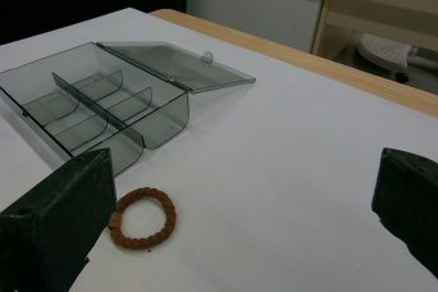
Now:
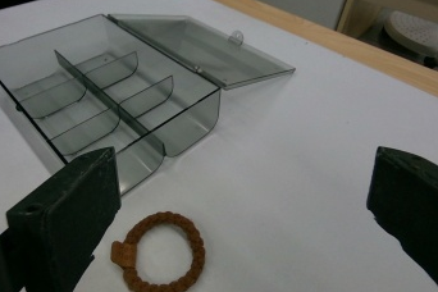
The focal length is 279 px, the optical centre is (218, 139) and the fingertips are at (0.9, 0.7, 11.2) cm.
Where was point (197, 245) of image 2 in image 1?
[169, 209]
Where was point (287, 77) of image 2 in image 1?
[249, 85]
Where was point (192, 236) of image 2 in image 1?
[166, 203]
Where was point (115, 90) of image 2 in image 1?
[104, 101]
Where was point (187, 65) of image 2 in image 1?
[161, 77]
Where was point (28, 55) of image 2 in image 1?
[31, 77]
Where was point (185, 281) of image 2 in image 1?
[159, 234]
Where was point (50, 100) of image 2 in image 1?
[49, 113]
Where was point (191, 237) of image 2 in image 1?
[165, 204]
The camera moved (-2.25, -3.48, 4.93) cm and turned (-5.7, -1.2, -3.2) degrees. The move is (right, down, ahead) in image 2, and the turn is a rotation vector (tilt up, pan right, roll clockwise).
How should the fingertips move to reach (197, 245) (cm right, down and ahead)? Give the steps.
In image 1: (169, 209)
Lens distortion: small
Without the rotation = (169, 209) rotated by (5.7, 1.2, 3.2) degrees = (173, 177)
Disparity in y = 177 - 245 = -68 px
Pixels from centre = 177 - 139 = 38 px
Depth = (focal length * move down - pixels from centre * move ahead) / disparity = (279 * (-3.48) - 38 * 4.93) / (-68) = (-970.92 - 187.34) / (-68) = -1158.26 / (-68) = 17.0 cm
Right of the camera = (x - centre x) * depth / focal length = (197 - 218) * 17.0 / 279 = -1.3 cm
Down from the camera = (y - centre y) * depth / focal length = (245 - 139) * 17.0 / 279 = 6.5 cm
Offset = (right, down, depth) - fingertips = (-1.3, 6.5, 17.0) - (0.9, 0.7, 11.2) = (-2.2, 5.8, 5.8) cm
Between the fingers? no
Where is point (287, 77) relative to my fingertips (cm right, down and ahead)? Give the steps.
In image 1: (249, 85)
Lens distortion: small
Without the rotation = (249, 85) rotated by (5.7, 1.2, 3.2) degrees = (260, 57)
Disparity in x = 260 - 287 = -27 px
Pixels from centre = 260 - 218 = 42 px
Depth = (focal length * move right - pixels from centre * move ahead) / disparity = (279 * (-2.25) - 42 * 4.93) / (-27) = (-627.75 - 207.06) / (-27) = -834.81 / (-27) = 30.9 cm
Right of the camera = (x - centre x) * depth / focal length = (287 - 218) * 30.9 / 279 = 7.6 cm
Down from the camera = (y - centre y) * depth / focal length = (77 - 139) * 30.9 / 279 = -6.9 cm
Offset = (right, down, depth) - fingertips = (7.6, -6.9, 30.9) - (0.9, 0.7, 11.2) = (6.7, -7.6, 19.7) cm
Between the fingers? no
